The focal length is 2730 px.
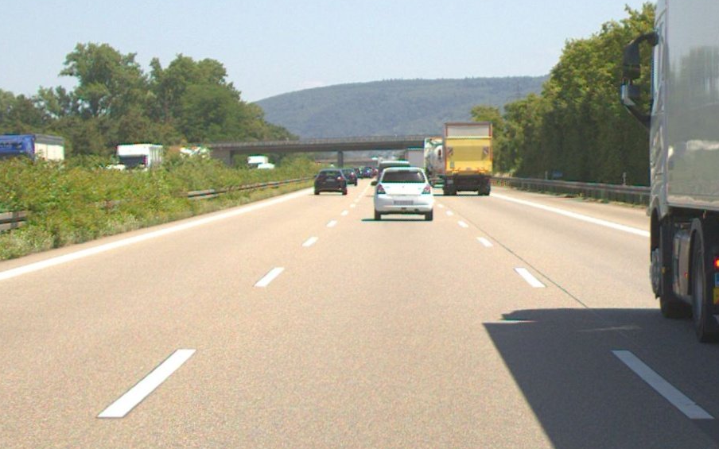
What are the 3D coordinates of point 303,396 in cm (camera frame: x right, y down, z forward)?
(-37, 112, 1788)

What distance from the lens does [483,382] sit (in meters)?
18.9

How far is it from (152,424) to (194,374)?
384 centimetres

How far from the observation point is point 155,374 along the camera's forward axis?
1965cm

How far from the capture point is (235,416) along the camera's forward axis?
16.6 meters

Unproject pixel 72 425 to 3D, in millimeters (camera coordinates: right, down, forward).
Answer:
(-1662, 1160, 15857)

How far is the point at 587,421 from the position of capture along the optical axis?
52.5 ft

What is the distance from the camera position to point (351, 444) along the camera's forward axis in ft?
48.6

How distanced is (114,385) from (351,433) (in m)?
3.72

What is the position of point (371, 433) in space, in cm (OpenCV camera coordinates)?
(7, 117, 1535)

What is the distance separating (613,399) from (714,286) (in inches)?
283

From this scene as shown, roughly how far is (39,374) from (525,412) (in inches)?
175

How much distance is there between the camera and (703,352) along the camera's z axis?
71.9 ft

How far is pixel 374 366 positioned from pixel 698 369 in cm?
242

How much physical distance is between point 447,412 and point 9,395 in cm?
306

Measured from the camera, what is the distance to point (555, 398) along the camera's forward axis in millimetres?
17720

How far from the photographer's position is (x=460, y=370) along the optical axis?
19902mm

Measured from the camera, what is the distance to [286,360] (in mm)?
20805
